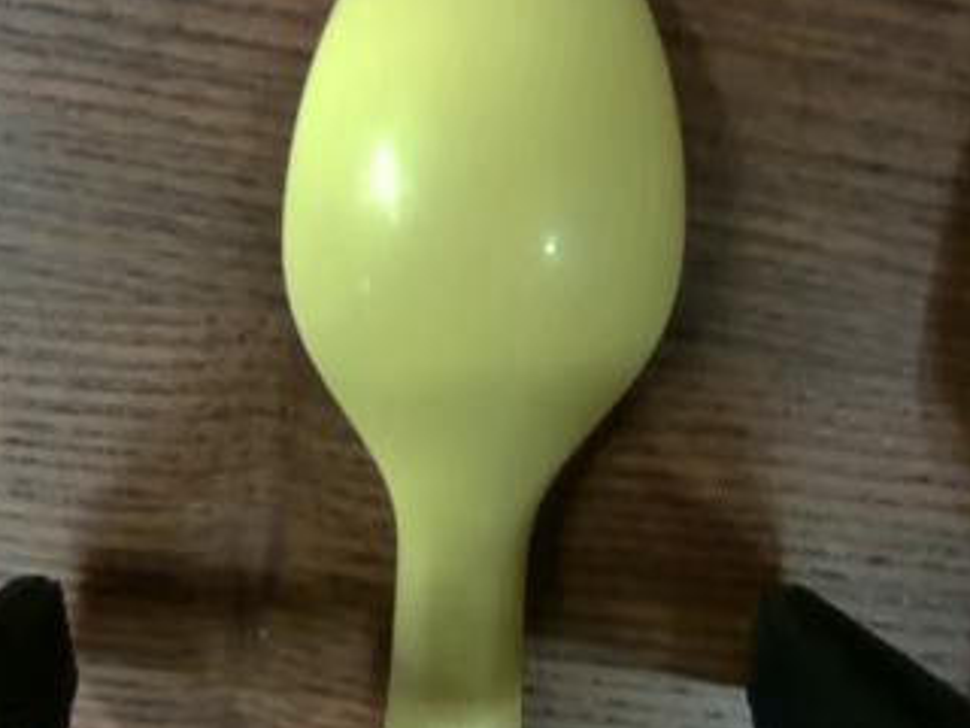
Query: You're looking through the wrist camera. How would you move to aim straight at the spoon at (x=483, y=192)?
A. 1cm to the right / 4cm up B. 1cm to the right / 4cm down
Result: A. 1cm to the right / 4cm up
